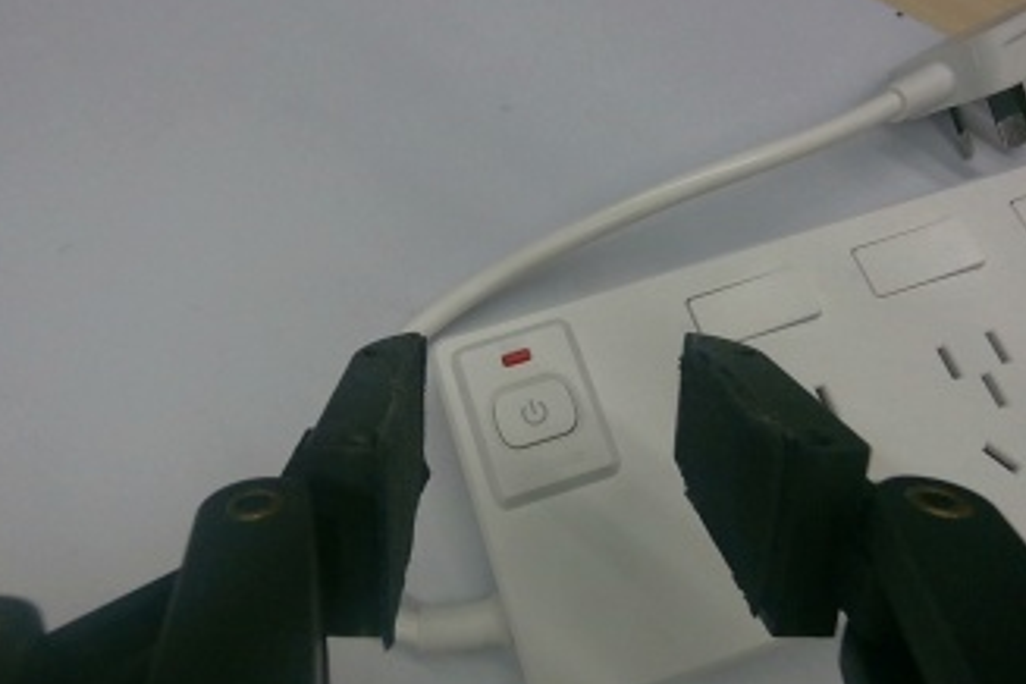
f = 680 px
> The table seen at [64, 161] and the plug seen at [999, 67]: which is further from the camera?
table
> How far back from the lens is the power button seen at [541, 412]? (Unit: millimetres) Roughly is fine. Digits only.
154
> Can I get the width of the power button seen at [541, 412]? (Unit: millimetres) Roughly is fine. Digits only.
18
